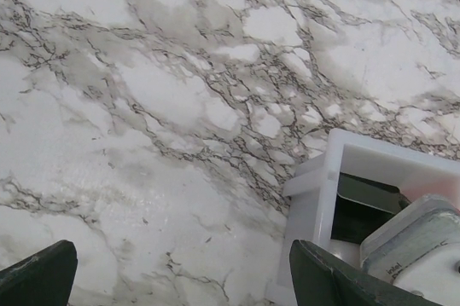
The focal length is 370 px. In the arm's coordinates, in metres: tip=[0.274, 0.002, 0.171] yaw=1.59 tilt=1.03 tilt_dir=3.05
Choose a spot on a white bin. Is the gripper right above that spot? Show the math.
White bin: at (358, 155)
Spot straight below the gripper: (156, 253)
Gap right in the image ≈ 0.143 m
Gap up in the image ≈ 0.071 m
Image right, in the arm's axes = (cos(yaw), sin(yaw)) = (cos(1.59), sin(1.59)) = (-0.019, 1.000)
Image up, in the arm's axes = (-sin(yaw), cos(yaw)) = (-1.000, -0.019)
Move = gap right × image right + gap up × image up = 0.143 × (-0.019, 1.000) + 0.071 × (-1.000, -0.019) = (-0.074, 0.142) m
New position = tip + move = (0.274, 0.002) + (-0.074, 0.142) = (0.200, 0.144) m
Distance to move = √((-0.074)² + 0.142²) = 0.160 m
Lined up (within 0.02 m)? 0.160 ≥ 0.02, so no
